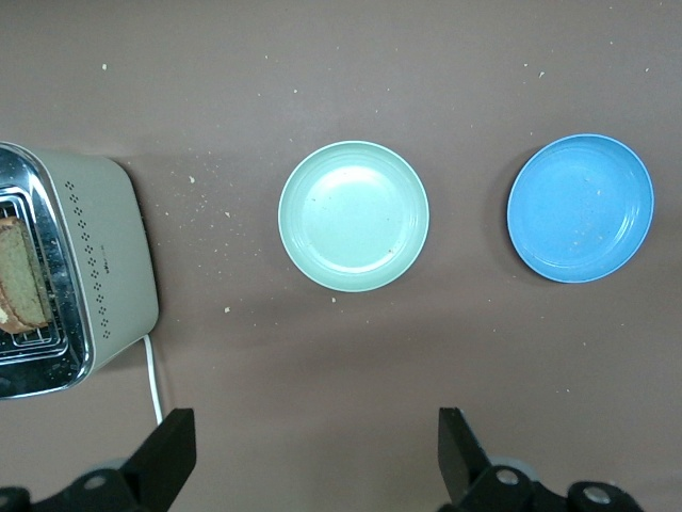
For the gripper to line up with the toaster @ <75, 202>, what vertical move in the gripper's own frame is needed (millimeters)?
up: 99
What's the camera depth reading for the toaster @ <75, 202> (millimeters)? Just the number.
411
What is the remaining forward travel for the fingers to reach the slice @ <22, 312> (millimeters)? Just the number.
206
What lateral offset separates the toaster @ <75, 202> from the gripper's fingertips (millimeters)?
left: 261
Does the end effector have to travel left to line up with the slice @ <22, 312>? Return a boolean.
true
